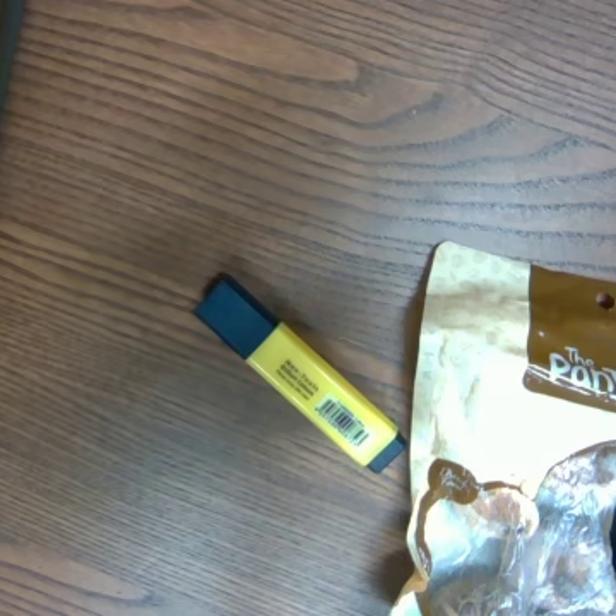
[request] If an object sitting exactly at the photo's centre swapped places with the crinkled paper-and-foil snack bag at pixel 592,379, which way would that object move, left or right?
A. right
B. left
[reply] A
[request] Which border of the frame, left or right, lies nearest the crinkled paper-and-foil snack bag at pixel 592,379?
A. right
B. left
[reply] A
